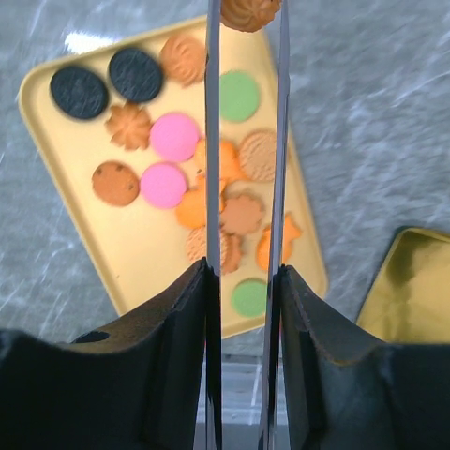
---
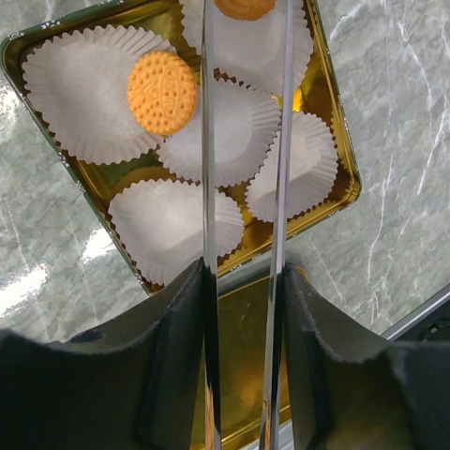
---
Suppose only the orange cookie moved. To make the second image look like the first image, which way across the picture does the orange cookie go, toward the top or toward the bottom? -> Toward the bottom.
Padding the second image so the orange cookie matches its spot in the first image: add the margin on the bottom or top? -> Top.
